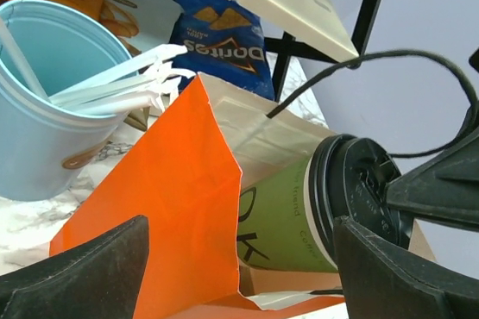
The light blue cup at (34,146) left of the gripper? Format: JSON
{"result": true}
Advance the TCP 20 cm along its approach direction: would it remain short of the light blue cup at (34,146)? Format: JSON
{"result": false}
Where's the orange bag at (182,167) relative to the claw, left or right? Format: JSON
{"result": "left"}
How far does the hand need to go straight ahead to be even with the orange bag at (182,167) in centimetres? Format: JSON
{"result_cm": 4.0}
